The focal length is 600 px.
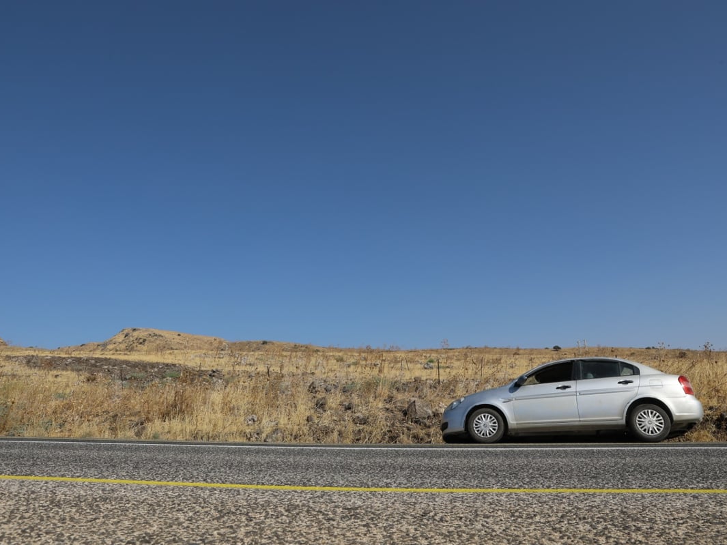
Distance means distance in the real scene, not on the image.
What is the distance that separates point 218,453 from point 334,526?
502 cm

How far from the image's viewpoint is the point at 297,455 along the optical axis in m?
8.60

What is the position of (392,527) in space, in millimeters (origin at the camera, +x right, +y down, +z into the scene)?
(204, 1784, 4223)

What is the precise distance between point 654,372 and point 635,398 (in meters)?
0.74

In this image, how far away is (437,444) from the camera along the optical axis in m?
10.7

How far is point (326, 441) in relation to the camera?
1322cm

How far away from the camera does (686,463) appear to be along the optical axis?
7.23m

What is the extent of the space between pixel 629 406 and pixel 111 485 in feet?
30.5

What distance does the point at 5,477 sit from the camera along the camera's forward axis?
254 inches

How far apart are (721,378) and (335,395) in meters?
9.98

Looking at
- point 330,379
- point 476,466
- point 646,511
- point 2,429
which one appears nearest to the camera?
point 646,511

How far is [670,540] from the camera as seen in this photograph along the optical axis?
384cm

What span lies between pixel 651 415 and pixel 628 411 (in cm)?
40

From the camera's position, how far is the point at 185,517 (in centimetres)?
454

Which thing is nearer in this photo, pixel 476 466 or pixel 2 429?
pixel 476 466

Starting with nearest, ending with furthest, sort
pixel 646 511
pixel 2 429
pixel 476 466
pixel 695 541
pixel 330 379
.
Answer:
pixel 695 541 → pixel 646 511 → pixel 476 466 → pixel 2 429 → pixel 330 379

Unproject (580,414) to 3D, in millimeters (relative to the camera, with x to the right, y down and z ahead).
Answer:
(4146, 2717, 11575)

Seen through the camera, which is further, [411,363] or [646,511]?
[411,363]

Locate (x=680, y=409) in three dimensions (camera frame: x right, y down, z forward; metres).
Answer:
(5.86, 2.54, 11.20)

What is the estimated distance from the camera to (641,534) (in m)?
3.98

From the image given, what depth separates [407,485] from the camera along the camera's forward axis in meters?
5.94

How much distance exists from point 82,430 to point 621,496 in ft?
39.3

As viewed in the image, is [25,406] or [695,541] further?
[25,406]
